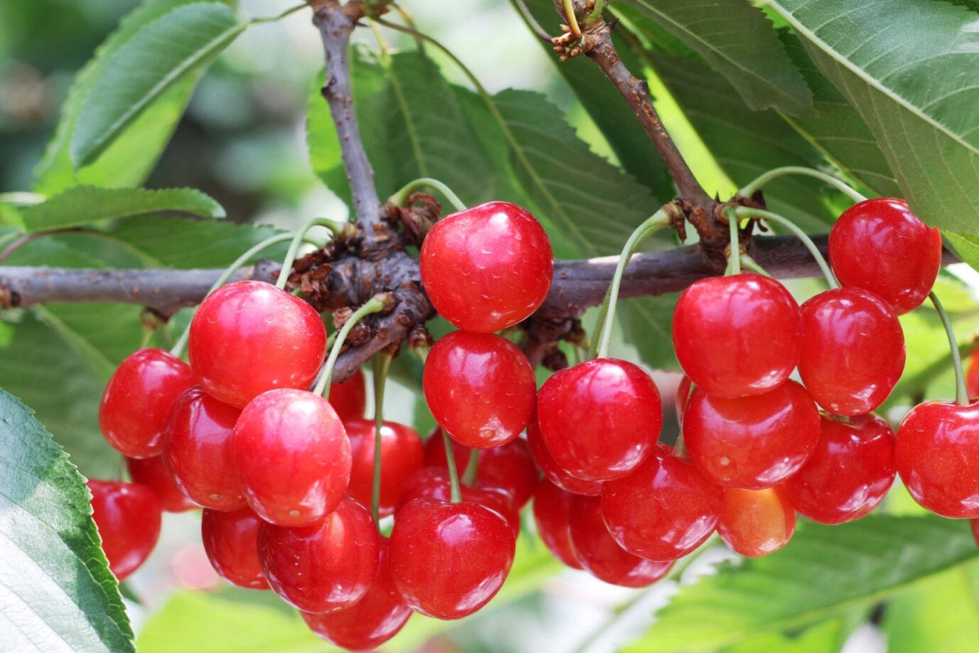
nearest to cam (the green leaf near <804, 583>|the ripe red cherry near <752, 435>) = the ripe red cherry
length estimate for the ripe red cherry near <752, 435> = 2 cm
